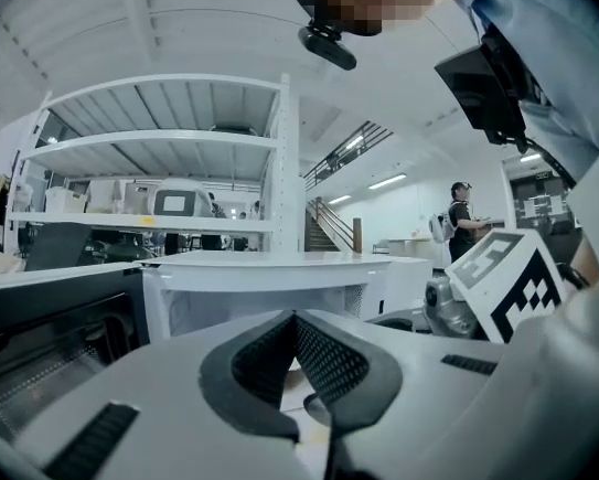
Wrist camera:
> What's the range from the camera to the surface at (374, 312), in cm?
Around 24.2 cm.
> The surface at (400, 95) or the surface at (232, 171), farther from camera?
My answer is the surface at (400, 95).
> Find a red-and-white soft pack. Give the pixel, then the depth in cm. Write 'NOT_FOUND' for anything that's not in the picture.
NOT_FOUND
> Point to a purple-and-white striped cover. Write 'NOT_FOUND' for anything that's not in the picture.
NOT_FOUND
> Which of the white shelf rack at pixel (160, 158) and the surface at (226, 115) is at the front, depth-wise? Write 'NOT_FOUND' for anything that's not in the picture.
It looks like the white shelf rack at pixel (160, 158) is nearer.
